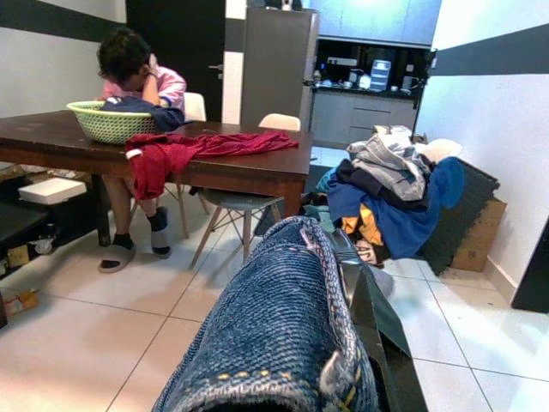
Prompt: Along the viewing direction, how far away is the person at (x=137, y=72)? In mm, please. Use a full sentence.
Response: Seen from the camera, the person at (x=137, y=72) lies at a depth of 1376 mm.

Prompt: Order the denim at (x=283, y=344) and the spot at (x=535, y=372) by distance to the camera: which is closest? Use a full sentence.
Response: Comparing the denim at (x=283, y=344) with the spot at (x=535, y=372), the nearer to the camera is the denim at (x=283, y=344).

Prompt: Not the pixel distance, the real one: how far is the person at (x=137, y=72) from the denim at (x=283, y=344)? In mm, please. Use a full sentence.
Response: The actual distance between the person at (x=137, y=72) and the denim at (x=283, y=344) is close to 1521 mm.

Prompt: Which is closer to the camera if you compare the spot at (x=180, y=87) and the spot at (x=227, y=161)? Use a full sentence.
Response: Measured from the camera, the closer of the spot at (x=180, y=87) and the spot at (x=227, y=161) is the spot at (x=227, y=161).

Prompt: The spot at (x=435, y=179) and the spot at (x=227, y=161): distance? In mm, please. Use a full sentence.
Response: In the real scene, the spot at (x=435, y=179) and the spot at (x=227, y=161) are separated by 546 mm, point to point.

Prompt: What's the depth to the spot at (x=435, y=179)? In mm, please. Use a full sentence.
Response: From the look of it, the spot at (x=435, y=179) is 918 mm from the camera.

